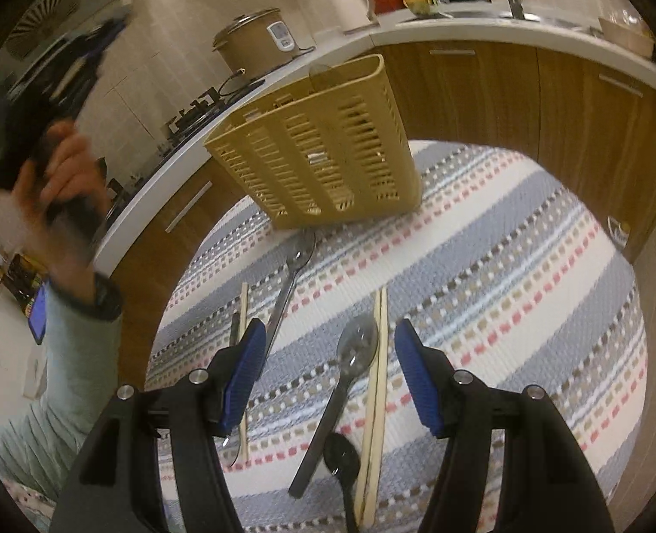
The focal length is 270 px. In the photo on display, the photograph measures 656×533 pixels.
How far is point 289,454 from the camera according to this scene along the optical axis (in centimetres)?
18.3

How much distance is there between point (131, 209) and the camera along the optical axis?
0.404m

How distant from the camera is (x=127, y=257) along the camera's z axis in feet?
1.421

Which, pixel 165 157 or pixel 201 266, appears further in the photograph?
pixel 165 157

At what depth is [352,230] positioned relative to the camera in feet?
0.924

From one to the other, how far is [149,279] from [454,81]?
96.9cm

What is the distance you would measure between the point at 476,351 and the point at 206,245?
1.315ft

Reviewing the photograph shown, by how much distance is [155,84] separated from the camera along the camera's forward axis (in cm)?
68.0

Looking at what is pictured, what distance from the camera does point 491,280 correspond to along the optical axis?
0.616 ft

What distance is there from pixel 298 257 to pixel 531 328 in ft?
0.790

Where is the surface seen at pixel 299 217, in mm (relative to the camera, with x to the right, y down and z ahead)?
(-33, -57, 303)

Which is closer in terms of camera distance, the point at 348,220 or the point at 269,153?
the point at 269,153

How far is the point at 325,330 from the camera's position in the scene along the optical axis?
0.234 m

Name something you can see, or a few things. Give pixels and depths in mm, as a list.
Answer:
- beige slotted utensil basket (324, 153): 214 mm
- long metal spoon (291, 278): 280 mm
- striped mat (505, 283): 181 mm
- single chopstick (244, 309): 284 mm
- black spoon (342, 459): 157 mm

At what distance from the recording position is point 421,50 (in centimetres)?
54.9

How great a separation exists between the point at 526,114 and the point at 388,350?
775 millimetres

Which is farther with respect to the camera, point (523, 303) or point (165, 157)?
point (165, 157)

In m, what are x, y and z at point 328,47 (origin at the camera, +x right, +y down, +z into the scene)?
(-0.002, -0.691, 0.622)
